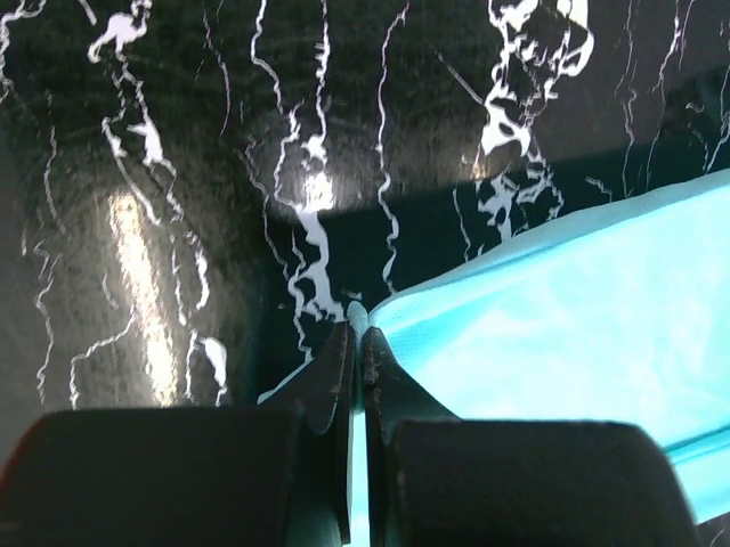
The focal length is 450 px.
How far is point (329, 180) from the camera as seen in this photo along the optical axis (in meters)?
0.20

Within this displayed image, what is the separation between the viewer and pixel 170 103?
17.0cm

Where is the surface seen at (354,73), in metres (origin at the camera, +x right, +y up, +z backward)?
(-0.005, 0.086, -0.185)

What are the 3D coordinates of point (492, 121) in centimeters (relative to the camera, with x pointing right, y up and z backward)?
(6.0, 7.4, -21.1)

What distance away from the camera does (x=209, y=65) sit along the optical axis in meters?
0.17

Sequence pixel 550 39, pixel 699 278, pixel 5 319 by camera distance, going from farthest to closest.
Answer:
pixel 699 278 → pixel 550 39 → pixel 5 319

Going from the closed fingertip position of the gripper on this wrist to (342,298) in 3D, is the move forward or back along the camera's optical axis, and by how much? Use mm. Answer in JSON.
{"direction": "forward", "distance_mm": 71}

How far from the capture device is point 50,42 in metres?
0.15

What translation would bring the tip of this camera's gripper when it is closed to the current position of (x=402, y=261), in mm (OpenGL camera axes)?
(20, 27, -73)

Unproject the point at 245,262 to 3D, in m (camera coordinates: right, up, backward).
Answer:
(-0.054, 0.007, -0.200)

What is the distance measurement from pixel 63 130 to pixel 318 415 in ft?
0.51

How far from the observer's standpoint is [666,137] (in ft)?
0.80

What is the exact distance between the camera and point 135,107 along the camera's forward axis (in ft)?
0.55

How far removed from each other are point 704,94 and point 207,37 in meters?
0.26

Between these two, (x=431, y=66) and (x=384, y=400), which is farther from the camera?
(x=431, y=66)

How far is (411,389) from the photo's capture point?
0.295 feet

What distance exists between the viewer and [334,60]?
182 mm

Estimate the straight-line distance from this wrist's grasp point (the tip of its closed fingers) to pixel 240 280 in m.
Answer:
0.08

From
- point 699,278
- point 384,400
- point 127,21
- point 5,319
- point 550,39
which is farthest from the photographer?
point 699,278

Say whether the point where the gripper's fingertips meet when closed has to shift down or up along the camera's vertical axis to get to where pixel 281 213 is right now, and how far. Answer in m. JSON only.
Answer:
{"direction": "up", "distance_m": 0.048}

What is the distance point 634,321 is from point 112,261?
260 millimetres

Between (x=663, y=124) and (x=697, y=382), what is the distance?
0.529ft

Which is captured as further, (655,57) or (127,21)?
(655,57)

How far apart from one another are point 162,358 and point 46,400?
0.170 ft

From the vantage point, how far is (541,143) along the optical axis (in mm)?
222

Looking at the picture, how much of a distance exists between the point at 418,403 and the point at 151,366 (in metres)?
0.16
